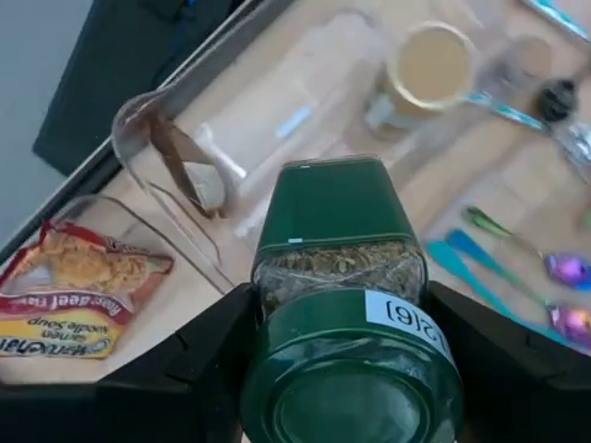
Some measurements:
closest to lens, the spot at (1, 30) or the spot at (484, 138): the spot at (484, 138)
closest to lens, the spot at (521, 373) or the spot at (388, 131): the spot at (521, 373)
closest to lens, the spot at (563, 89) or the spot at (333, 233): the spot at (333, 233)
